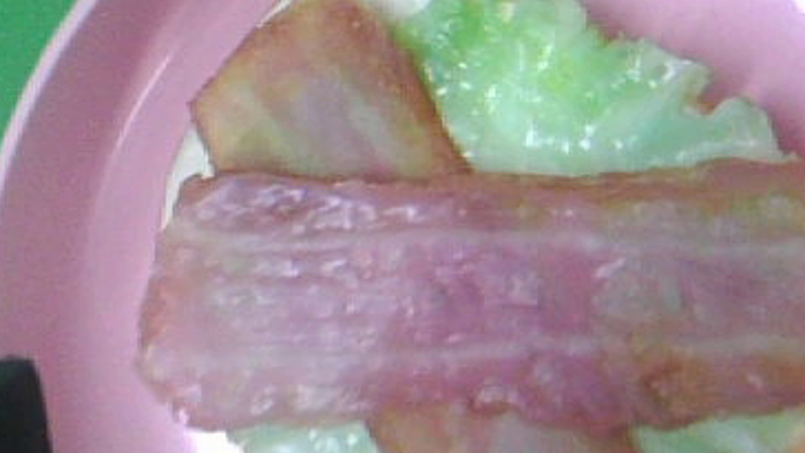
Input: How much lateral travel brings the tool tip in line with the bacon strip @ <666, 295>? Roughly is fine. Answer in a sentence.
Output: The TCP must translate sideways to align with the bacon strip @ <666, 295>, by 4 centimeters right.
